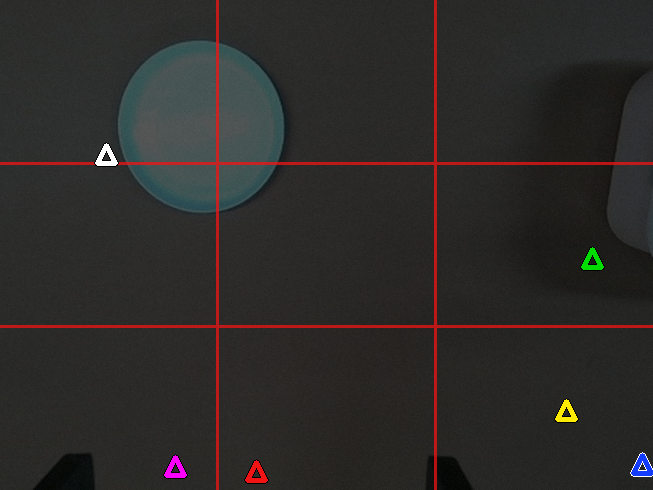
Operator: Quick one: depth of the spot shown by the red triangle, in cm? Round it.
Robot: about 70cm
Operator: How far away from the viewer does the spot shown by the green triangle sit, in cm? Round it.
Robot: about 67cm
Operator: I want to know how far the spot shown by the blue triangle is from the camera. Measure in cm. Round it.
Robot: about 70cm
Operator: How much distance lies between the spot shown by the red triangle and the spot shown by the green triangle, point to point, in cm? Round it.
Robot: about 48cm
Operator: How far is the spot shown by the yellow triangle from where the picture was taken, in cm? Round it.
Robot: about 69cm
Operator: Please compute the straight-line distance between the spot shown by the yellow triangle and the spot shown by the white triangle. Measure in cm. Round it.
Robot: about 63cm
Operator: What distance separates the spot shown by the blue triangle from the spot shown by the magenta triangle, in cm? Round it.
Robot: about 59cm
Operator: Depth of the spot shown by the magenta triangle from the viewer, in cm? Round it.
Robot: about 70cm
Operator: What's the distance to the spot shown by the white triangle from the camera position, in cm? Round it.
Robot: about 64cm
